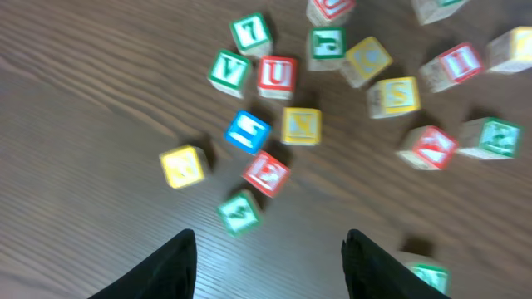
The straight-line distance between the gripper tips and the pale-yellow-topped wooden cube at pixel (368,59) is 20.2 cm.
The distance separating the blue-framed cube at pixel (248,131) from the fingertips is 15.1 cm.
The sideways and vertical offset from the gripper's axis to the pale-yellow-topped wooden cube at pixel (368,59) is 8.9 cm right and 3.9 cm up.
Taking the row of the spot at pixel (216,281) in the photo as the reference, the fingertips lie above it.
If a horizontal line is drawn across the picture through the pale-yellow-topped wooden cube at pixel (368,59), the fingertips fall below it.
